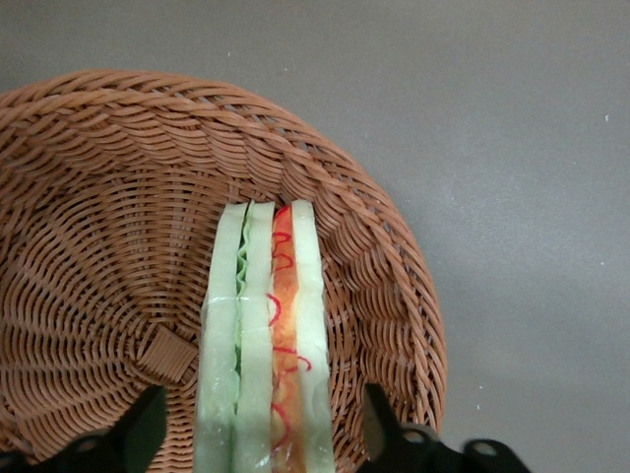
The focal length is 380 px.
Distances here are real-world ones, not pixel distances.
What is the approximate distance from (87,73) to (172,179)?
61 millimetres

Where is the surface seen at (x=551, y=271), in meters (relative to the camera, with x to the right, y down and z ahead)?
(0.147, 0.019, 0.238)

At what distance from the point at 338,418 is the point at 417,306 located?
9.6cm

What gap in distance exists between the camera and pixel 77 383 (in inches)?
8.72

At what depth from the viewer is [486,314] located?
240mm

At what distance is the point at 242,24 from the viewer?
0.214m

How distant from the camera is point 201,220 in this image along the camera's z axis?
0.694ft

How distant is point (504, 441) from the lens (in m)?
0.251

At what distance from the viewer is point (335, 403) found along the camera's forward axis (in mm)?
227

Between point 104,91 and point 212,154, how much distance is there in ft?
0.175

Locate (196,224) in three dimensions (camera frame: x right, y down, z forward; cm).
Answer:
(-6.7, -1.0, 21.2)

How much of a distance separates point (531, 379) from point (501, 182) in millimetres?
130

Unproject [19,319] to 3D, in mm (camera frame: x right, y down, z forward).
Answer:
(-170, 45, 217)

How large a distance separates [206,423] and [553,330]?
0.220 m

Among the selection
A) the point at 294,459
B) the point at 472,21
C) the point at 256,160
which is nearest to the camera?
the point at 294,459

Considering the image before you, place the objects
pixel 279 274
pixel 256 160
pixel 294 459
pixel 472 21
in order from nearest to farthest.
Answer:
pixel 294 459 → pixel 279 274 → pixel 256 160 → pixel 472 21

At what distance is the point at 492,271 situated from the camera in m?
0.237

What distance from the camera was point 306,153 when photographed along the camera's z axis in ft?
0.574

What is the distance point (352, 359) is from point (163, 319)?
0.112 meters

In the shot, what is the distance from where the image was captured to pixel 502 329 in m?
0.242

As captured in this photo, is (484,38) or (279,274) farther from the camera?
(484,38)

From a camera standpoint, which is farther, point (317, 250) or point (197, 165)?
point (197, 165)

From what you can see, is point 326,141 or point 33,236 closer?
point 326,141
